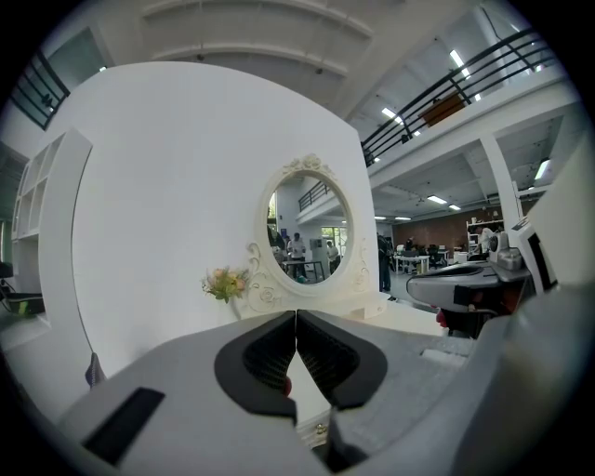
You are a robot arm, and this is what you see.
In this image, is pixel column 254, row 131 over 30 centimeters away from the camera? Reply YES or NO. YES.
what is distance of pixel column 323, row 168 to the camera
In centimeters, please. 68.9 centimeters.
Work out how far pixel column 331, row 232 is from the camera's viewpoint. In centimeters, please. 73.1 centimeters.
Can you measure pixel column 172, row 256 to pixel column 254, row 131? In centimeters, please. 70.6 centimeters.
